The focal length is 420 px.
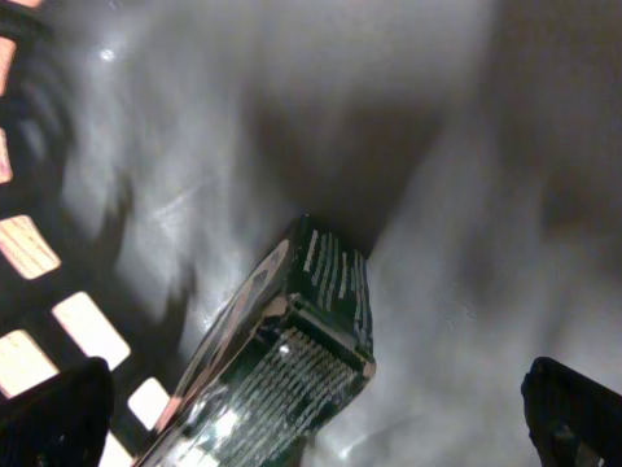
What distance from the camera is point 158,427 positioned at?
0.096m

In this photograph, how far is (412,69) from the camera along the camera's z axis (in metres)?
0.118

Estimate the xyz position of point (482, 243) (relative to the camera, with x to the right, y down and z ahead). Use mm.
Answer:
(52, 3, 127)

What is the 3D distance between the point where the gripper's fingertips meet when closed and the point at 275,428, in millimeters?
16

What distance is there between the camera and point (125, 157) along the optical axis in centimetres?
13.7

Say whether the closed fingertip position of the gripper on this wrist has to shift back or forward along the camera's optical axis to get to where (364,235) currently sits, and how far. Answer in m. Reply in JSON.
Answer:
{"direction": "forward", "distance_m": 0.038}

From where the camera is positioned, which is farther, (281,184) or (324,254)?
(281,184)

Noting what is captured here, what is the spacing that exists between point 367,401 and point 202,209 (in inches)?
3.41

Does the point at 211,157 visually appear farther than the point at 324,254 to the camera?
Yes

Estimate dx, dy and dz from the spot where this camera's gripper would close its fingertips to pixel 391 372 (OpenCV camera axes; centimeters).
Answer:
(2.8, 1.3, 4.7)

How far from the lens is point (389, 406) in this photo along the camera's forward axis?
0.145m

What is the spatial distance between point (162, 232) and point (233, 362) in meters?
0.077

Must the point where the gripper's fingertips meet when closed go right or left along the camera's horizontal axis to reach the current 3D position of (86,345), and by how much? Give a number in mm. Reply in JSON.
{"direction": "left", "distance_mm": 65}

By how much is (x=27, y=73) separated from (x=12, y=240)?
0.048 meters

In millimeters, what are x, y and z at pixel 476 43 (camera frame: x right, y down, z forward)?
(45, -52, 114)

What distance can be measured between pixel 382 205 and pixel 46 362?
0.340 feet

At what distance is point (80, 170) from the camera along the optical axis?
137mm

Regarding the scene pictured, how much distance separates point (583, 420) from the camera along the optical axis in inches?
2.80

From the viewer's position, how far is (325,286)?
0.299 ft

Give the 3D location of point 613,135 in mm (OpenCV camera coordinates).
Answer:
(83, -27, 113)

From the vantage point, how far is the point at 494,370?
0.135 m

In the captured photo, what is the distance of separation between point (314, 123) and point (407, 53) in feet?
0.107

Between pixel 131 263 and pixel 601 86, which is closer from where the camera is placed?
pixel 601 86

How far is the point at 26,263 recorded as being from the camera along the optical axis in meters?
0.120
